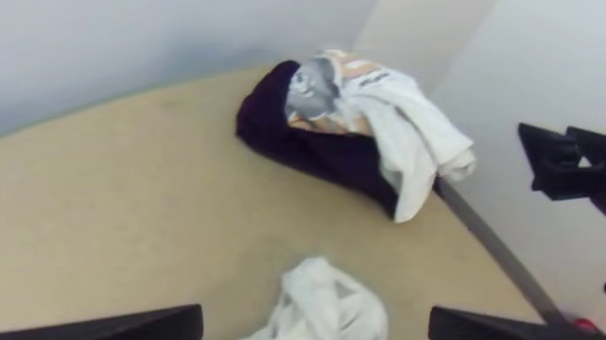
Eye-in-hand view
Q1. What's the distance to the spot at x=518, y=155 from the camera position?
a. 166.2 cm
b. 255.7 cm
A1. a.

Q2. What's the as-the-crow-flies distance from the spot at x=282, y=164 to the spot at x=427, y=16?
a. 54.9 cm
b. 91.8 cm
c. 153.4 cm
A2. b.

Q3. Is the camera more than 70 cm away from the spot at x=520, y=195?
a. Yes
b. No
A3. a.

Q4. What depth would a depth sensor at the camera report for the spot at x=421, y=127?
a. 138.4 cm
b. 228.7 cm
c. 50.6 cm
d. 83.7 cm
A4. c.

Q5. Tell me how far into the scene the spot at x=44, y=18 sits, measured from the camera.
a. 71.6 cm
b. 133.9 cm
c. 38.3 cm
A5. c.

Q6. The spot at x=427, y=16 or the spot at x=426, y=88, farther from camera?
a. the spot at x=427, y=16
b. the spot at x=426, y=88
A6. b.

